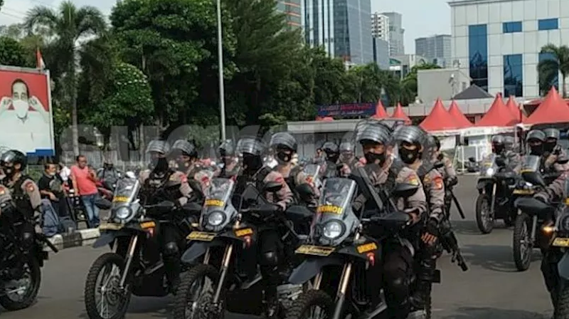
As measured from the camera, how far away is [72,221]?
16913 millimetres

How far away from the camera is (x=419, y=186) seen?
602 centimetres

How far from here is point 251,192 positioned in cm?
774

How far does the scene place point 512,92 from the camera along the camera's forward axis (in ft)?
253

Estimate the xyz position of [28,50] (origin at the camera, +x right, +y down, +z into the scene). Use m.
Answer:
(-9.59, -4.06, 31.53)

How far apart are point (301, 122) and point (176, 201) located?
38.1 metres

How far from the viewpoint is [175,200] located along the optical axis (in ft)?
27.8

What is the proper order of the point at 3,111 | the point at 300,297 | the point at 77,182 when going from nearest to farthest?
the point at 300,297
the point at 77,182
the point at 3,111

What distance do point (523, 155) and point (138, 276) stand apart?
7.96 metres

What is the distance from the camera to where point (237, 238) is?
281 inches

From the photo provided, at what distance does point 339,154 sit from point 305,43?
4326 cm

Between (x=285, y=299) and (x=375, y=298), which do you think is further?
(x=285, y=299)

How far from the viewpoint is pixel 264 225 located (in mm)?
7554

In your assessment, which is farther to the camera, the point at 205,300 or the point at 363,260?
the point at 205,300

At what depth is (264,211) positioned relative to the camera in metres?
7.36

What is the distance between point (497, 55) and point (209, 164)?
227 ft

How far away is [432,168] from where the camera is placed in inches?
276

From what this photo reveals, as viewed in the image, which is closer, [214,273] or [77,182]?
[214,273]

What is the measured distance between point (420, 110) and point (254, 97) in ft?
48.7

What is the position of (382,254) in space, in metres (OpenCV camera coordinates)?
(0.67, 0.65, 5.78)

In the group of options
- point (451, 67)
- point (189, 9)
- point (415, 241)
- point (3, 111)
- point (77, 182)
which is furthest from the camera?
point (451, 67)

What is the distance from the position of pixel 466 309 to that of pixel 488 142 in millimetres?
29289

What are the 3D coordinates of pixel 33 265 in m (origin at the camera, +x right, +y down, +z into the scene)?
(-2.65, 1.12, 8.92)
